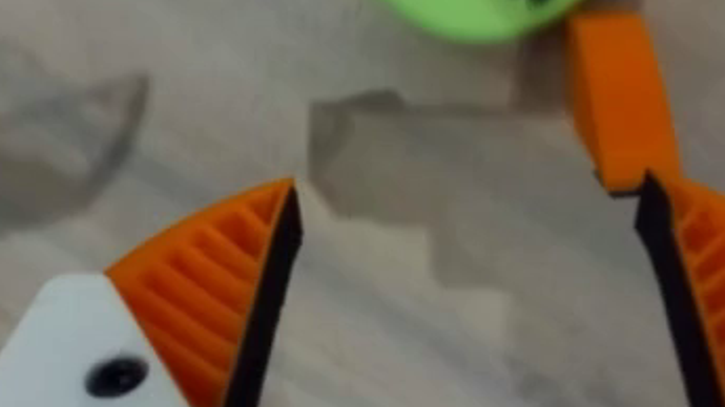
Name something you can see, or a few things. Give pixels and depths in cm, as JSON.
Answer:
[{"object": "small orange block", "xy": [618, 97], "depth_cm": 20.4}]

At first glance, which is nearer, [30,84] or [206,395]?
[206,395]

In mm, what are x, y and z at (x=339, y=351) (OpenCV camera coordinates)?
(-9, 62, 329)

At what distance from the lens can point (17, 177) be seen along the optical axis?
0.325 meters

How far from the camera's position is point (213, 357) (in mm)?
172

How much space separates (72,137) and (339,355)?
0.448ft

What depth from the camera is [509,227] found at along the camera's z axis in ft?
0.955

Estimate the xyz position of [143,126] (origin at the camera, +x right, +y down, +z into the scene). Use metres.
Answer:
(-0.082, -0.029, 0.305)

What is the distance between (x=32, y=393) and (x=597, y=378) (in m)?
0.225

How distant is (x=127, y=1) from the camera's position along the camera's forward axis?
287 millimetres

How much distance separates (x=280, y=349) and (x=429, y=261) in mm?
78

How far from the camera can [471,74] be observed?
0.890 feet

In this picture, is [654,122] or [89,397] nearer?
[89,397]

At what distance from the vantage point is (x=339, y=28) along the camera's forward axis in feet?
0.901

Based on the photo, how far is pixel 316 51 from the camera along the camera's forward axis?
0.279 metres

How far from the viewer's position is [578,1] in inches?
9.95

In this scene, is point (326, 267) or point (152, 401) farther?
point (326, 267)

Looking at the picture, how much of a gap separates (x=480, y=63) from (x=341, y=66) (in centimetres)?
5.0
